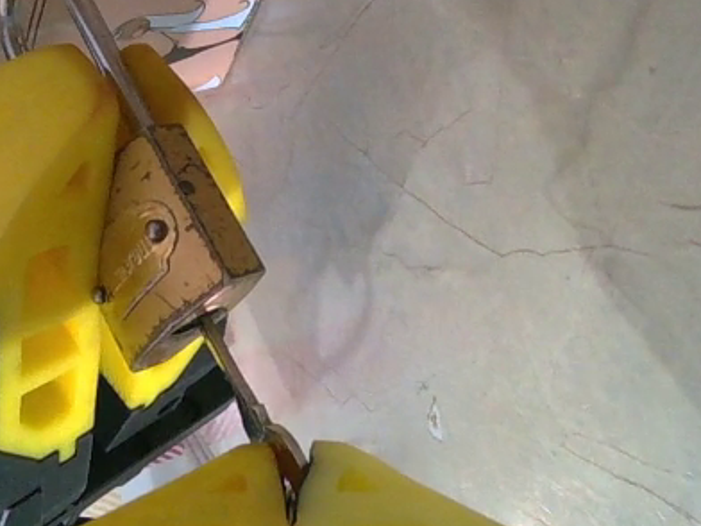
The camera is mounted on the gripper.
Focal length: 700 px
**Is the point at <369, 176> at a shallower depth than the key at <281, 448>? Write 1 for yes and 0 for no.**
0

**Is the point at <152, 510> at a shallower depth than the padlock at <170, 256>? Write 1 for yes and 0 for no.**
1

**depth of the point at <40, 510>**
0.116 m

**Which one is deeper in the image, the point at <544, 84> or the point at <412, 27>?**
the point at <412, 27>

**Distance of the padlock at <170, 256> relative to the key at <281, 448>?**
0.030 m

